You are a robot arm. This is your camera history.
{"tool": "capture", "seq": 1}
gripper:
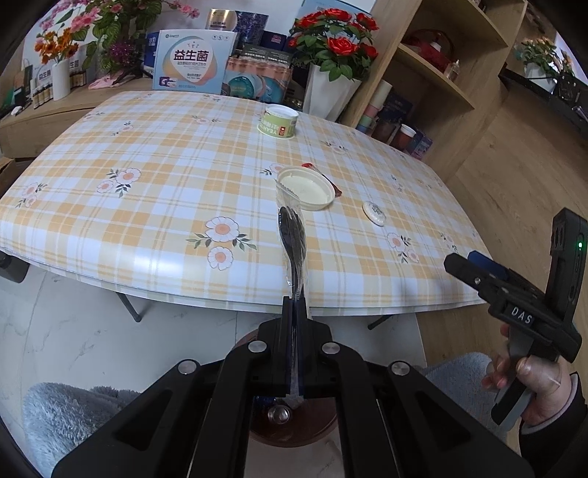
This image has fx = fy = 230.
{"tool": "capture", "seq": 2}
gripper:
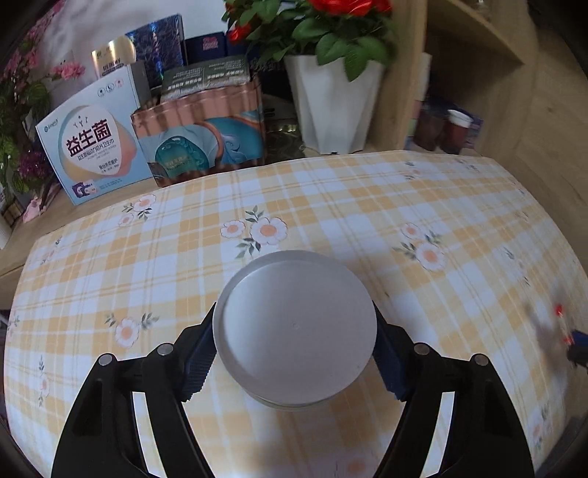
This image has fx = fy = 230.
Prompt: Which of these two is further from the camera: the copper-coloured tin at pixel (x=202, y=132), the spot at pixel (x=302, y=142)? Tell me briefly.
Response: The spot at pixel (x=302, y=142) is the farther one.

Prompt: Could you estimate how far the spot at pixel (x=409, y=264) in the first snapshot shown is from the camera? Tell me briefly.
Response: 324 millimeters.

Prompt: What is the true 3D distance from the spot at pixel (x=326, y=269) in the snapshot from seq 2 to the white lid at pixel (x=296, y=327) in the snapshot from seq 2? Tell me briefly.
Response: Just about 31 millimeters.

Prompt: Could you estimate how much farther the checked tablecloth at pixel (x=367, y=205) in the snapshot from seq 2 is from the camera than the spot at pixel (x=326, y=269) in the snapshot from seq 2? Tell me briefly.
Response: Just about 159 millimeters.

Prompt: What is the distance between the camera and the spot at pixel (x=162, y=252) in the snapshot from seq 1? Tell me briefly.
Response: 208 millimeters, roughly.

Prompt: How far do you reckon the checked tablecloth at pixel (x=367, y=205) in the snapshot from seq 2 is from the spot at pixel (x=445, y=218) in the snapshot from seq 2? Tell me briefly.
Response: That's roughly 113 millimeters.

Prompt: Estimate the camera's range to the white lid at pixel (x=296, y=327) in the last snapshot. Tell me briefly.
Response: About 85 millimeters from the camera.

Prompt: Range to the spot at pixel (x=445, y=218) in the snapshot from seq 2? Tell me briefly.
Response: Somewhere near 249 millimeters.

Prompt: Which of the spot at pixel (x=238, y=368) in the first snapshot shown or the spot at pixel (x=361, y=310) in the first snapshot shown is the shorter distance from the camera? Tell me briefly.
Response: That would be the spot at pixel (x=238, y=368) in the first snapshot shown.

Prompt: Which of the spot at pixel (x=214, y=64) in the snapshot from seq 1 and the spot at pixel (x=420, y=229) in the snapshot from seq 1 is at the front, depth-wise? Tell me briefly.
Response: Looks like the spot at pixel (x=420, y=229) in the snapshot from seq 1.

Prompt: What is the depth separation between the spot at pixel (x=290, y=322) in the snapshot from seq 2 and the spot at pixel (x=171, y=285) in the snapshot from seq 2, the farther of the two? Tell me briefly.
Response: Close to 105 millimeters.

